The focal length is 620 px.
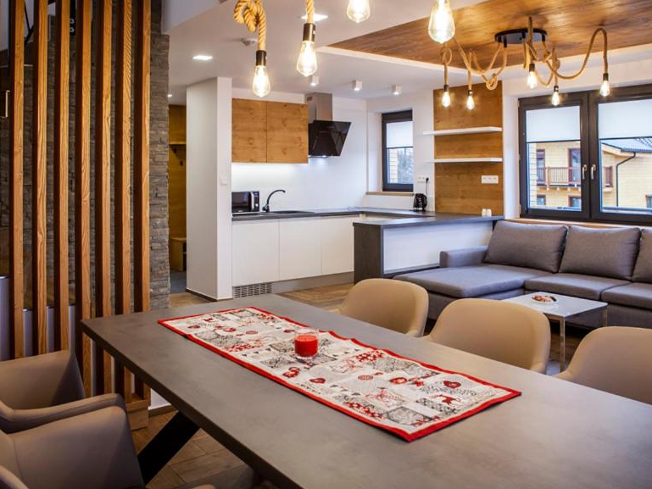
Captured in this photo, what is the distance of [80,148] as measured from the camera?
3187 mm

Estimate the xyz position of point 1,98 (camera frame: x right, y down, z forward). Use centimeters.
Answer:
(-209, -94, 398)

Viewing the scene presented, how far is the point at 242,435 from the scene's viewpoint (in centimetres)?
141

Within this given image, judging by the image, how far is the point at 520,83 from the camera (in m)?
6.42

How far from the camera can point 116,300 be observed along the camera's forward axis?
133 inches

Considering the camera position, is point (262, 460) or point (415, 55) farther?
point (415, 55)

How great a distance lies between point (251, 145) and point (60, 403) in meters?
5.00

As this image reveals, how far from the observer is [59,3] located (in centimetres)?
307

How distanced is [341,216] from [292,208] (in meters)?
0.70

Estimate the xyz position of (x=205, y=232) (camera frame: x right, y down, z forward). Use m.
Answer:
(-1.28, -0.13, 6.59)

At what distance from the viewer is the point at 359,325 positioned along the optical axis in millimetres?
2488

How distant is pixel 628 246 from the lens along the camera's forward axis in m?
5.27

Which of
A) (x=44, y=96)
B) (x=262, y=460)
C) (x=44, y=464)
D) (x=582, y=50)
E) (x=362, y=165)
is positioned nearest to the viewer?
(x=262, y=460)

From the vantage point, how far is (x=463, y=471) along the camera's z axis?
1220 millimetres

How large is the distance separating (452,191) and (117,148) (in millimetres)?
4691

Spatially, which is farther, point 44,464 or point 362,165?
point 362,165

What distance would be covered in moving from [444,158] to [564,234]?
6.06 feet

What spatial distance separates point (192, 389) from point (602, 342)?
1376 millimetres

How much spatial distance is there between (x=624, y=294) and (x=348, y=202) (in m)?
4.38

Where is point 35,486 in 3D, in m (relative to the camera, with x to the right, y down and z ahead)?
(-0.77, 0.64, 1.65)

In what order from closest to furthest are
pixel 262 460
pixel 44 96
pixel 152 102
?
pixel 262 460
pixel 44 96
pixel 152 102

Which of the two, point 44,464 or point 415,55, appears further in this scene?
point 415,55

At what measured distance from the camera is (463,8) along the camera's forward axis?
13.6ft
